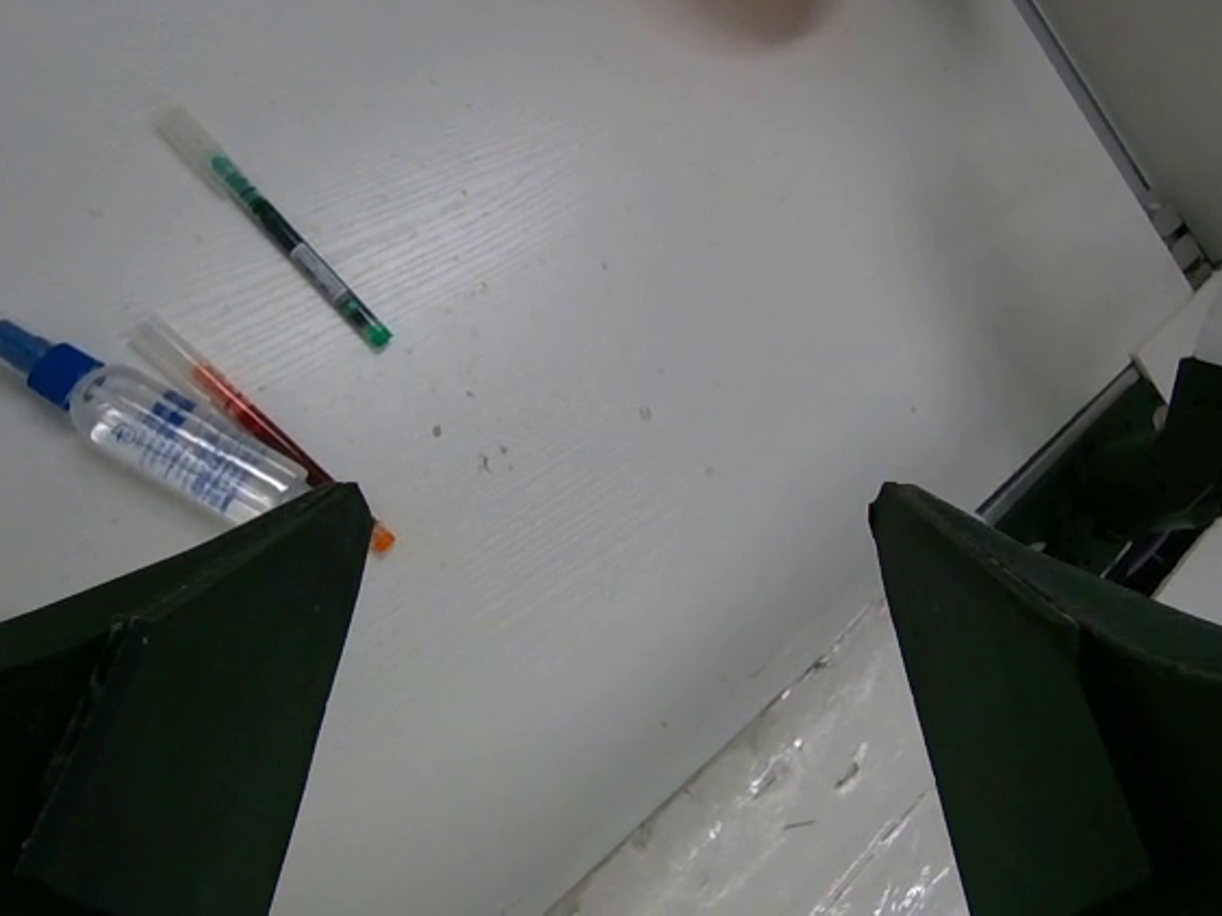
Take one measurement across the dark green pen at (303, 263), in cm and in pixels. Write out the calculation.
True size ≈ 14.5 cm
Edges: (163, 111), (381, 348)
Size in pixels = √((381 - 163)² + (348 - 111)²) = 322 px
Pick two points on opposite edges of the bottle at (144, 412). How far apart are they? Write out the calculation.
True size ≈ 3.4 cm
Edges: (118, 461), (159, 385)
Size in pixels = √((159 - 118)² + (461 - 385)²) = 86 px
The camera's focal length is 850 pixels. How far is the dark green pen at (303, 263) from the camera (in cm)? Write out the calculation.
Depth = focal length · true size / size in pixels = 850 · 14.5 / 322 = 38.3 cm
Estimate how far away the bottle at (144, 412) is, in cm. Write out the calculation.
Depth = focal length · true size / size in pixels = 850 · 3.4 / 86 = 33.6 cm
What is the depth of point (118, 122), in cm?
37.4
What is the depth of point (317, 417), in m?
0.379
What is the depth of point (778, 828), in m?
0.421
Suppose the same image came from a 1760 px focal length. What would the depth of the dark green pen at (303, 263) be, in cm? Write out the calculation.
Depth = focal length · true size / size in pixels = 1760 · 14.5 / 322 = 79.3 cm
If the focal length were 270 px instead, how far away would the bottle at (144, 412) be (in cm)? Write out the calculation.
Depth = focal length · true size / size in pixels = 270 · 3.4 / 86 = 10.7 cm
